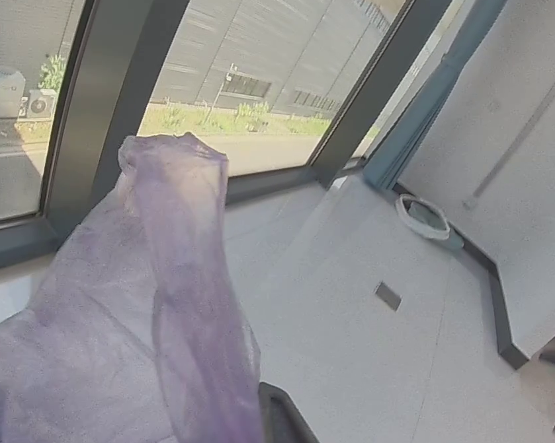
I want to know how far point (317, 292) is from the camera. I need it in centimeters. Roughly 111.8 centimeters.
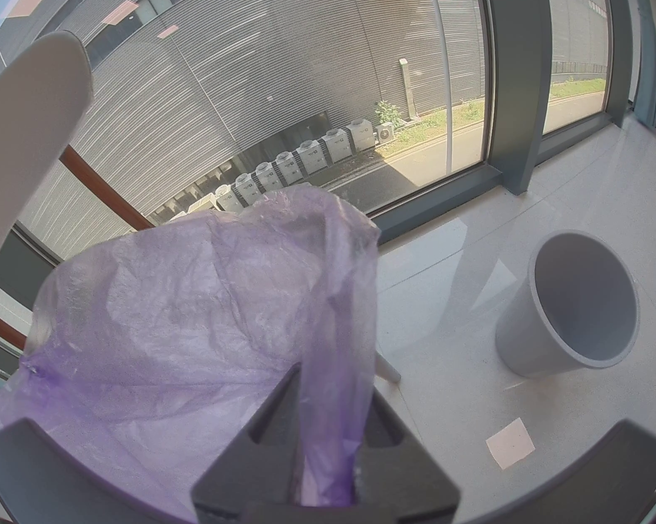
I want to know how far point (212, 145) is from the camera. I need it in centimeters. Roughly 40.0 centimeters.
